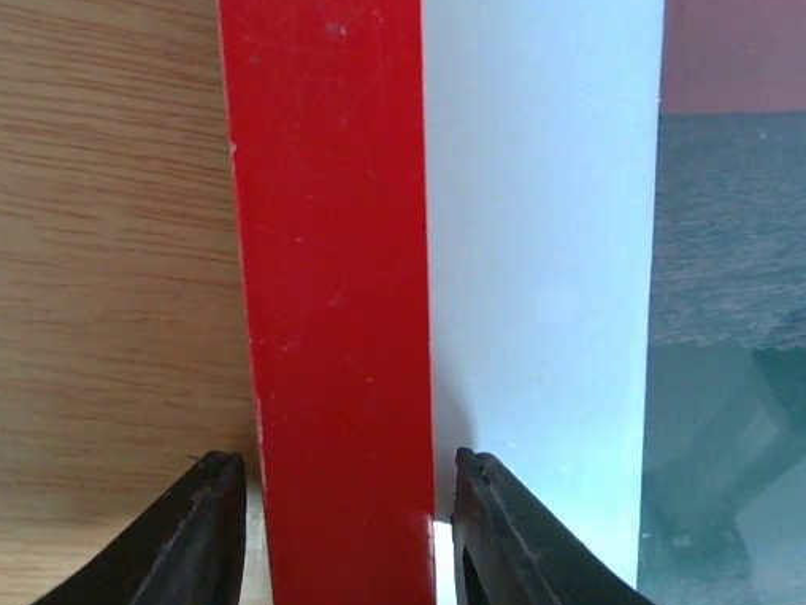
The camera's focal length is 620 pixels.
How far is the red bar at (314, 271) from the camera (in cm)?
7.5
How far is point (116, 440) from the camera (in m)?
0.095
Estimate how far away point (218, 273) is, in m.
0.092
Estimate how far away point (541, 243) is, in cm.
9.9
